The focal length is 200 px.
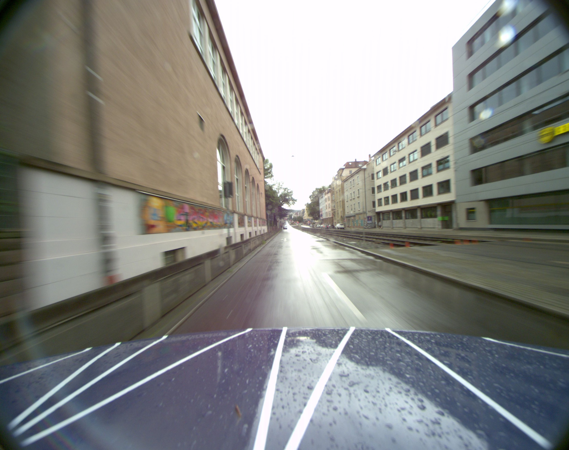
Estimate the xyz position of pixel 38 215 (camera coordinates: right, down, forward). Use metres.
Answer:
(-4.17, -0.20, 3.37)

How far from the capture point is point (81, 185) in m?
4.07

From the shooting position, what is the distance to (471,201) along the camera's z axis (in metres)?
22.4

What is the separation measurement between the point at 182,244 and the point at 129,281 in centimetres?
281

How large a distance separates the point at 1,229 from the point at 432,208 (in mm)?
40455

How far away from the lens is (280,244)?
17.3m

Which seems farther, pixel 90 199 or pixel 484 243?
pixel 484 243

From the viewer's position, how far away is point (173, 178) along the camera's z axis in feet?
24.8

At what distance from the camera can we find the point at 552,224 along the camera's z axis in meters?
15.5

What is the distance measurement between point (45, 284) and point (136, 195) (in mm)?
2801

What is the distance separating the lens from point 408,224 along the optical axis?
34.1m

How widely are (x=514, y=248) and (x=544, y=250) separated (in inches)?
29.8

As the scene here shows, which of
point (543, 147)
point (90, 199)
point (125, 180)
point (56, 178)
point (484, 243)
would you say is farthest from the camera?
point (543, 147)

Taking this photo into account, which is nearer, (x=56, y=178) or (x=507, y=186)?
(x=56, y=178)

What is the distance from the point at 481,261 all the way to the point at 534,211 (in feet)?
166

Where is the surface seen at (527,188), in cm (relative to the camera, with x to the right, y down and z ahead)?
(1789, -285, 1478)

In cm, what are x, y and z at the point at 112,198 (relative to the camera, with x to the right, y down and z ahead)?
(-416, -68, 480)

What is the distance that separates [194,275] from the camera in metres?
4.44

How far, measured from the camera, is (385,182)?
4222 centimetres

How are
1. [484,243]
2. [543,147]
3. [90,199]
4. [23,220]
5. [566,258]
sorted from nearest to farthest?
[23,220]
[90,199]
[566,258]
[484,243]
[543,147]

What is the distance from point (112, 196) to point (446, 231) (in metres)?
28.6

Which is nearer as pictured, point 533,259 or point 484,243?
point 533,259

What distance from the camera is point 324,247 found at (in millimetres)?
12105
